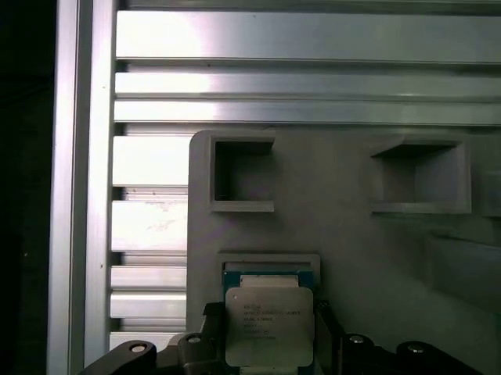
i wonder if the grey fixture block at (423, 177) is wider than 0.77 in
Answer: yes
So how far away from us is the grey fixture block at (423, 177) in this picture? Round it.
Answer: Looks like 0.18 m.
